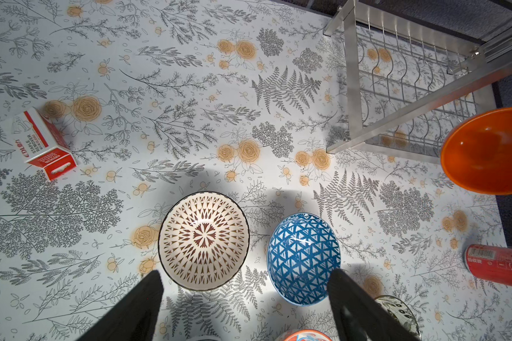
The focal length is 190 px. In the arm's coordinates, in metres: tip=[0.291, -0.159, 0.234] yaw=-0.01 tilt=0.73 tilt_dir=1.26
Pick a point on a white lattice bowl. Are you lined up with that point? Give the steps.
White lattice bowl: pixel (204, 241)
Spot straight below the gripper: (207, 236)
Offset right in the picture ≈ -0.004 m
Offset up in the picture ≈ -0.006 m
Picture right, in the arm's axes = (cos(yaw), sin(yaw)) = (cos(-0.01), sin(-0.01)) = (1.000, -0.010)
Picture up, in the arm's axes = (-sin(yaw), cos(yaw)) = (0.010, 1.000)
Move = offset right × picture right + offset up × picture up = -0.004 × (1.000, -0.010) + (-0.006) × (0.010, 1.000) = (-0.004, -0.006) m
Target = tip + move = (0.291, -0.159) + (-0.004, -0.006) = (0.287, -0.165) m
Length of the move = √((-0.004)² + (-0.006)²) = 0.007 m
Lined up (within 0.02 m)? 0.007 < 0.02, so yes
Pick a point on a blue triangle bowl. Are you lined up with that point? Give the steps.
Blue triangle bowl: pixel (303, 258)
Spot straight below the gripper: (207, 236)
Offset right in the picture ≈ 0.158 m
Offset up in the picture ≈ -0.036 m
Picture right, in the arm's axes = (cos(yaw), sin(yaw)) = (cos(-0.01), sin(-0.01)) = (1.000, -0.010)
Picture up, in the arm's axes = (-sin(yaw), cos(yaw)) = (0.010, 1.000)
Move = offset right × picture right + offset up × picture up = 0.158 × (1.000, -0.010) + (-0.036) × (0.010, 1.000) = (0.158, -0.038) m
Target = tip + move = (0.291, -0.159) + (0.158, -0.038) = (0.449, -0.197) m
Length of the move = √(0.158² + (-0.038)²) = 0.163 m
Lined up (within 0.02 m)? 0.163 ≥ 0.02, so no
